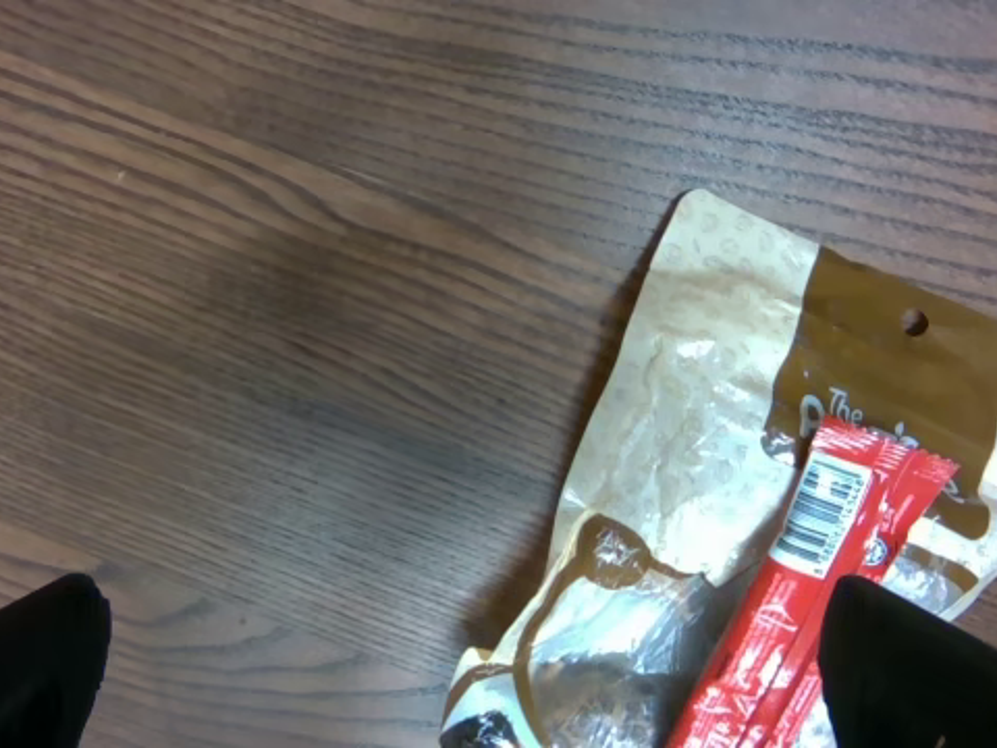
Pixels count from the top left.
**Question:** After turning the picture upside down, would the tan snack pouch end up nearer the bottom edge than the barcode?
**Answer:** yes

**Question:** Rejecting the object shown higher in the frame, which of the tan snack pouch or the barcode would be chosen?
**Answer:** the barcode

**Question:** With columns numbered from the right edge, is the column shift that would bring the tan snack pouch to the centre positive or negative?
**Answer:** positive

